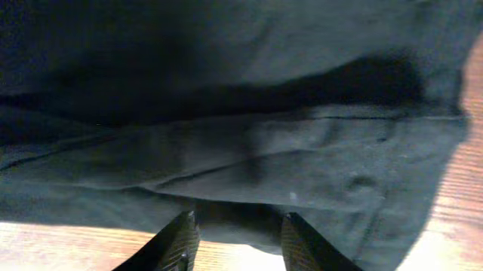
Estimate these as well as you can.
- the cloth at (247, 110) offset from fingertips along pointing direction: 0.052 meters
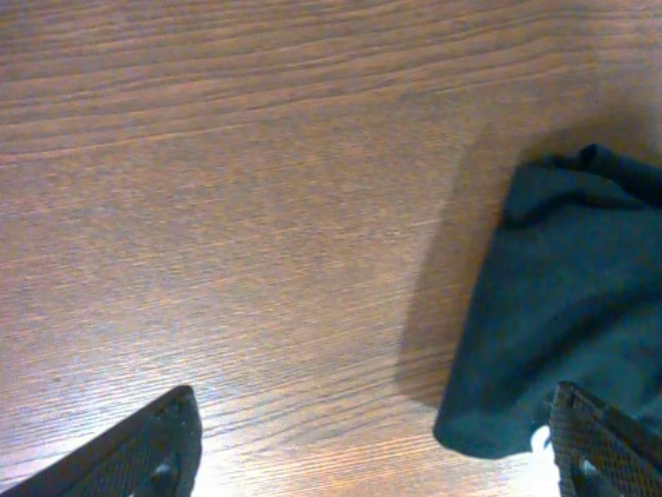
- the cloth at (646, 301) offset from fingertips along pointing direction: 0.119 meters
